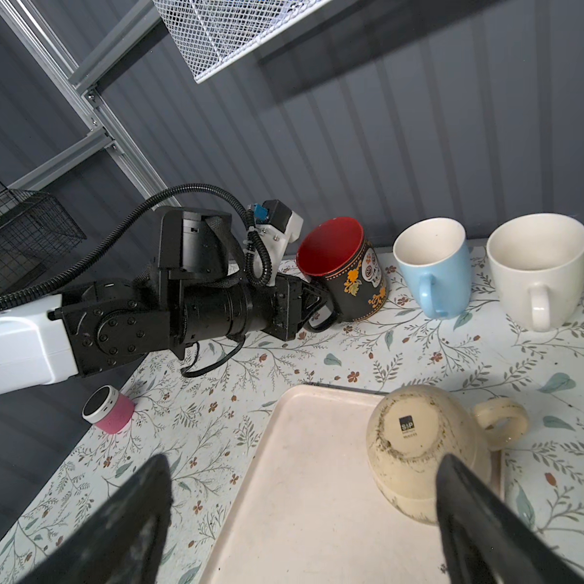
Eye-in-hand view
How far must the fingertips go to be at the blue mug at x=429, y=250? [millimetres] Around 376 millimetres to the blue mug at x=429, y=250.
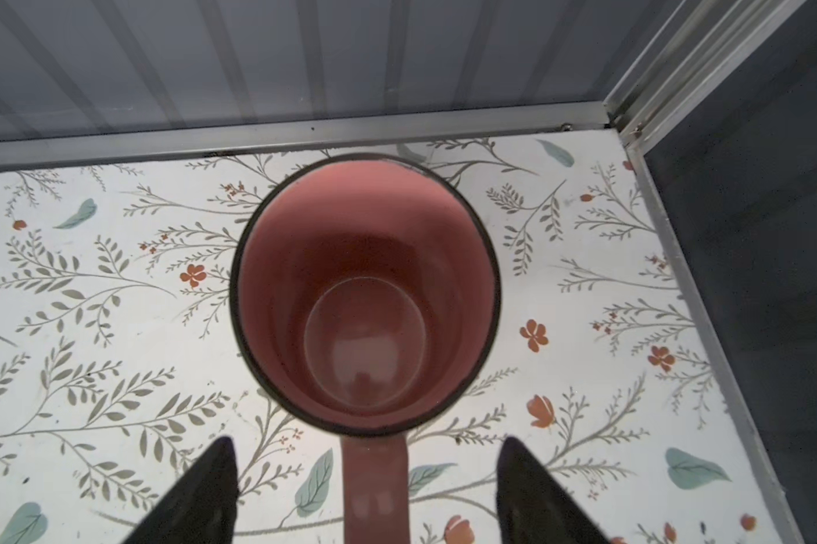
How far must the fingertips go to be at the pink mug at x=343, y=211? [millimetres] Around 89 millimetres to the pink mug at x=343, y=211.
